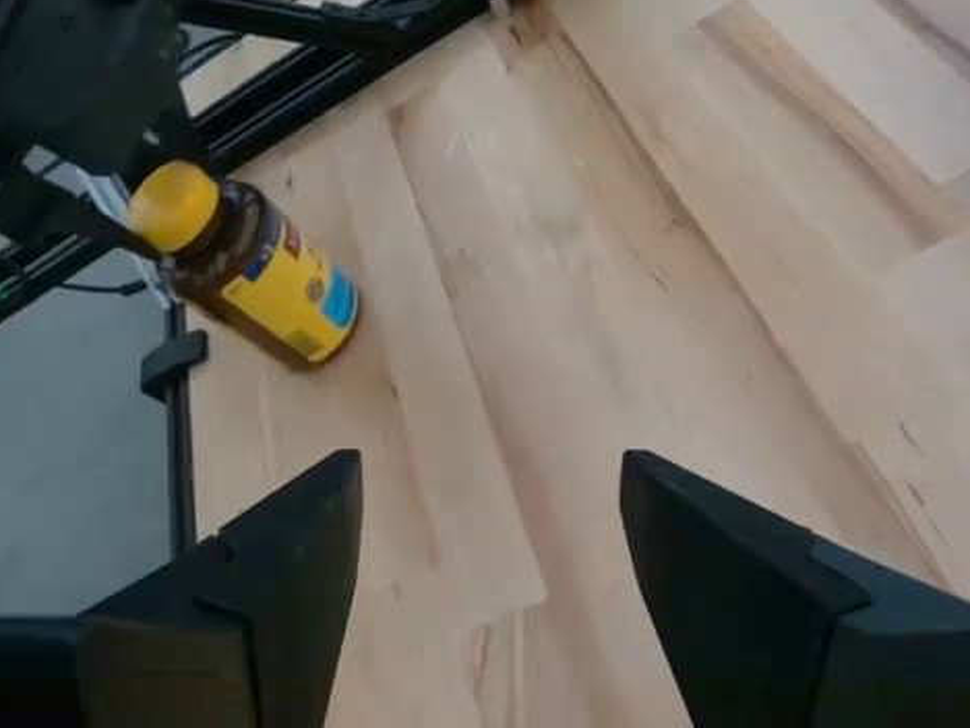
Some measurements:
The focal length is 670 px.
- The gripper must shift which way to line up with the yellow-capped amber bottle, left or right?
= left
- Work out how far the yellow-capped amber bottle is from the camera's viewpoint. Give it in metres. Roughly is fine. Just the number.
= 0.37
- fingertips to the yellow cap under 0.4 m?
= Yes.
